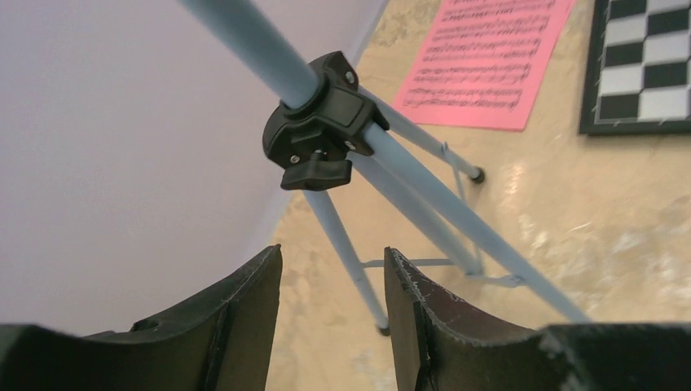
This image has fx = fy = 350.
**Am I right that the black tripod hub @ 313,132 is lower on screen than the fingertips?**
no

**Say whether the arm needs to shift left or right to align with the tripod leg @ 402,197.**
right

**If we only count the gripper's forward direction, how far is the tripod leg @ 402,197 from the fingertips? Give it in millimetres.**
70 millimetres

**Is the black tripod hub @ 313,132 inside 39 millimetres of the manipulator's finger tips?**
no

